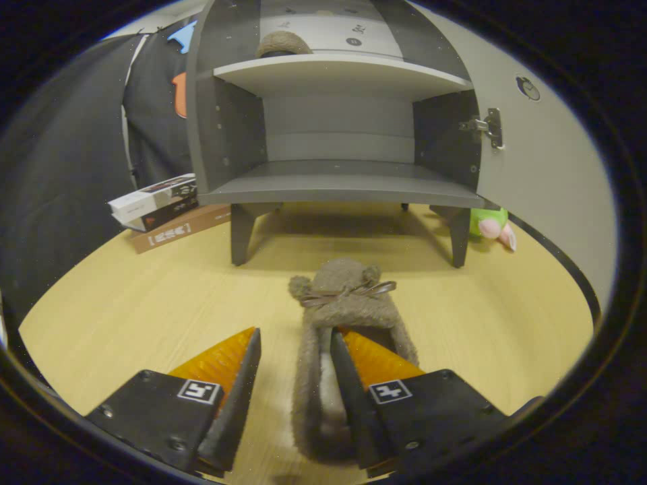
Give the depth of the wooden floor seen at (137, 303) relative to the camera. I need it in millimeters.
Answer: about 212 mm
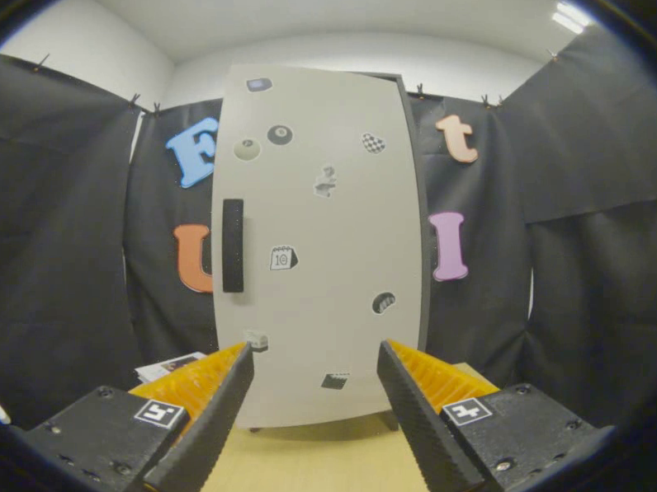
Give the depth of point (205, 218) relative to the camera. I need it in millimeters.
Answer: about 1015 mm
